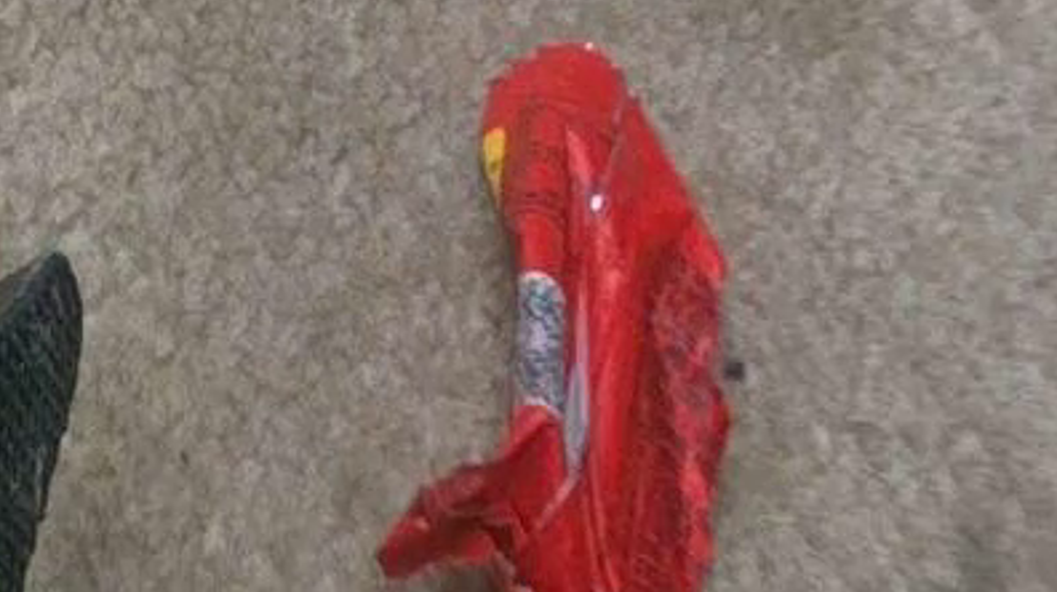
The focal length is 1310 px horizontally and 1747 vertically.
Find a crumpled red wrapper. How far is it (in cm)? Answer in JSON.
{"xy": [599, 473], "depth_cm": 13.8}
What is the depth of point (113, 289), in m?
0.160
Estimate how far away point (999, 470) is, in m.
0.158
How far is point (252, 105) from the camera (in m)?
0.169
